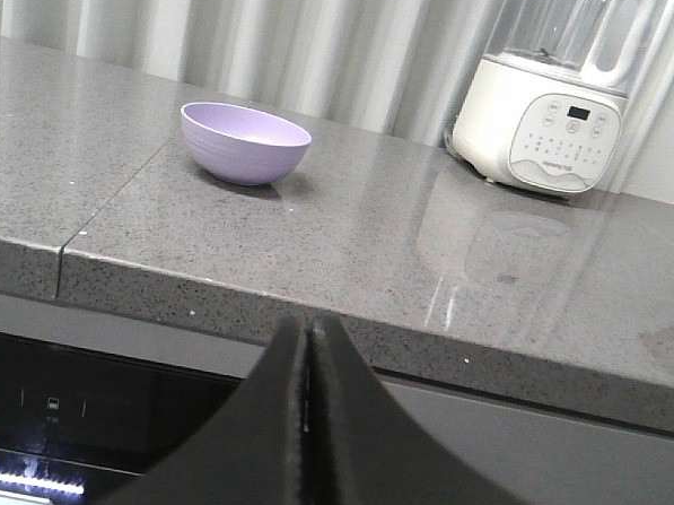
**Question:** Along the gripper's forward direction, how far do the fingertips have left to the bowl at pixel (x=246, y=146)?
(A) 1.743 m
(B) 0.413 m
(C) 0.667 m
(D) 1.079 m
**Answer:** (B) 0.413 m

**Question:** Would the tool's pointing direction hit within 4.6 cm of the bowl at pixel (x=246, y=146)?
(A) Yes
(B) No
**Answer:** (B) No

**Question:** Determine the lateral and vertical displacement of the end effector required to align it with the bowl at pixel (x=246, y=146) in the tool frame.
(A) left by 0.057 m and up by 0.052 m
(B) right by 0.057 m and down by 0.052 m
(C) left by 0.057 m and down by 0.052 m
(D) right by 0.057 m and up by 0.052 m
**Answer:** (C) left by 0.057 m and down by 0.052 m

